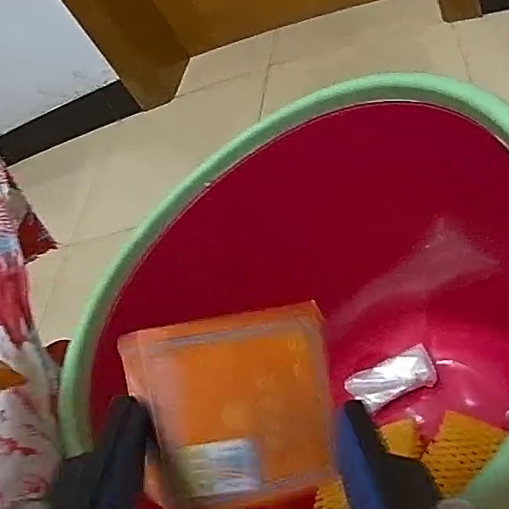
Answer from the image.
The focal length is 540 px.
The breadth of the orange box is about 4 cm.
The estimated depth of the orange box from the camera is 12 cm.
